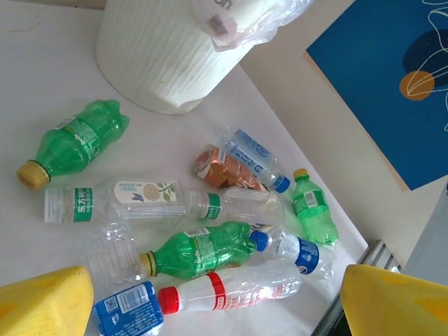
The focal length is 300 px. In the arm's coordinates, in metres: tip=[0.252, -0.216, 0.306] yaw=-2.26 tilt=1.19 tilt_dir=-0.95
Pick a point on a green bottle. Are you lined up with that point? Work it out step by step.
Green bottle: pixel (70, 146)
Where the gripper would land if lowered vertically: below the picture
Error right in the picture ≈ -0.055 m
Error up in the picture ≈ 0.207 m
Picture right, in the arm's axes = (cos(yaw), sin(yaw)) = (cos(-2.26), sin(-2.26)) = (-0.636, -0.772)
Picture up, in the arm's axes = (-sin(yaw), cos(yaw)) = (0.772, -0.636)
Move = error right × picture right + error up × picture up = -0.055 × (-0.636, -0.772) + 0.207 × (0.772, -0.636) = (0.195, -0.089) m
New position = tip + move = (0.252, -0.216) + (0.195, -0.089) = (0.447, -0.305) m
Distance to move = √(0.195² + (-0.089)²) = 0.214 m
Lined up (within 0.02 m)? 0.214 ≥ 0.02, so no
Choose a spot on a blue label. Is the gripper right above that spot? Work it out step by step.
Blue label: pixel (130, 313)
Where the gripper would land if lowered vertically: below the picture
Error right in the picture ≈ 0.047 m
Error up in the picture ≈ 0.039 m
Picture right, in the arm's axes = (cos(yaw), sin(yaw)) = (cos(-2.26), sin(-2.26)) = (-0.636, -0.772)
Picture up, in the arm's axes = (-sin(yaw), cos(yaw)) = (0.772, -0.636)
Move = error right × picture right + error up × picture up = 0.047 × (-0.636, -0.772) + 0.039 × (0.772, -0.636) = (0.000, -0.061) m
New position = tip + move = (0.252, -0.216) + (0.000, -0.061) = (0.252, -0.277) m
Distance to move = √(0.000² + (-0.061)²) = 0.061 m
Lined up (within 0.02 m)? 0.061 ≥ 0.02, so no
